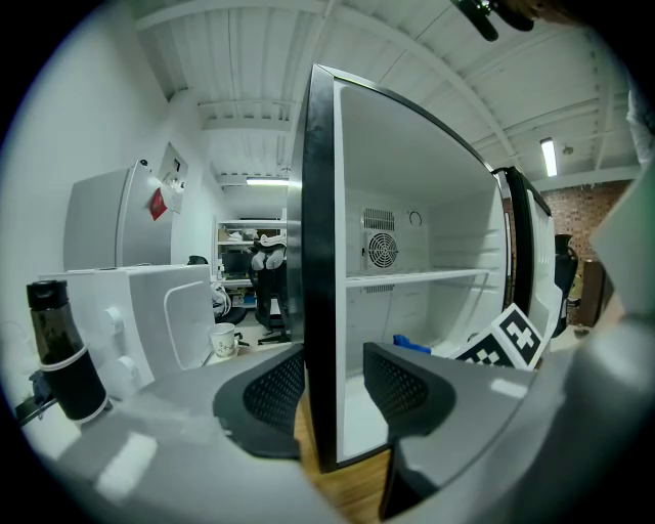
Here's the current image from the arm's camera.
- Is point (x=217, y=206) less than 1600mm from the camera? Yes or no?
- no
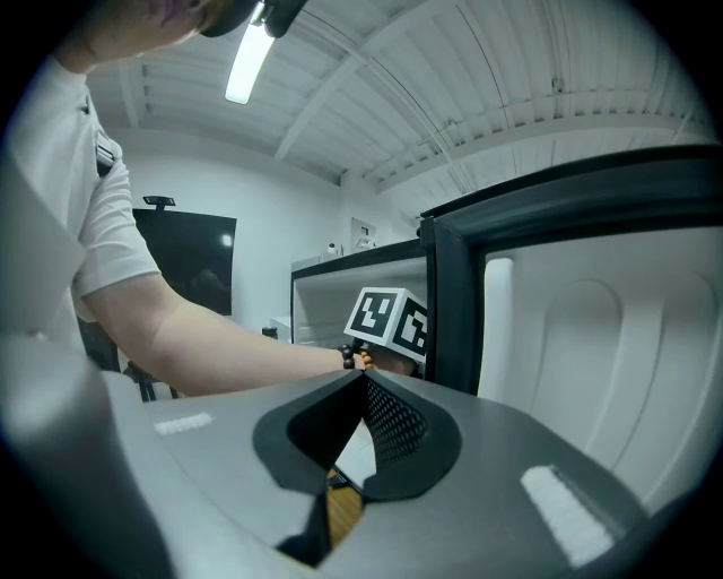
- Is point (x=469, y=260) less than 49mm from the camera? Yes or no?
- no
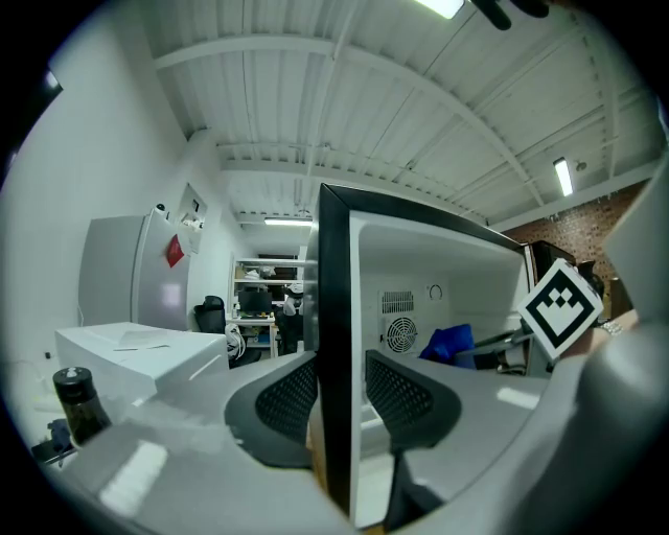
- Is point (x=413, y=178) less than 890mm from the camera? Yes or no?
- no
